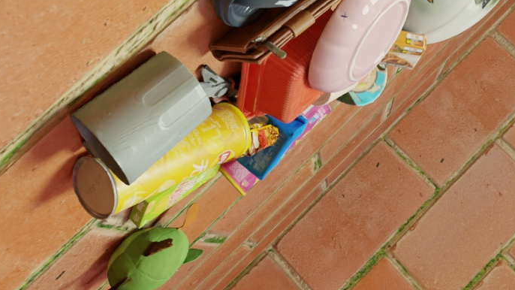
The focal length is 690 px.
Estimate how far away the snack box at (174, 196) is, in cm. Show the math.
Edge pixels: (134, 224), (217, 165)
Actual size across the line of sight ≈ 15.2 cm
Apparent size = √((217 − 134)² + (224 − 165)²) = 102 px
Distance from the camera = focal length × actual size ÷ apparent size = 690 × 15.2 ÷ 102 = 102.8 cm
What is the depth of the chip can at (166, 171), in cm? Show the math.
Edge pixels: (75, 194), (249, 125)
Actual size across the line of sight ≈ 21.4 cm
Apparent size = √((249 − 75)² + (194 − 125)²) = 187 px
Distance from the camera = focal length × actual size ÷ apparent size = 690 × 21.4 ÷ 187 = 79.0 cm
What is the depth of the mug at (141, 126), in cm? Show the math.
Edge pixels: (93, 156), (190, 71)
Actual size across the line of sight ≈ 12.3 cm
Apparent size = √((190 − 93)² + (156 − 71)²) = 129 px
Distance from the camera = focal length × actual size ÷ apparent size = 690 × 12.3 ÷ 129 = 65.8 cm
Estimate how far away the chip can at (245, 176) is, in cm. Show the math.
Edge pixels: (238, 192), (329, 105)
Actual size across the line of sight ≈ 21.4 cm
Apparent size = √((329 − 238)² + (192 − 105)²) = 126 px
Distance from the camera = focal length × actual size ÷ apparent size = 690 × 21.4 ÷ 126 = 117.2 cm
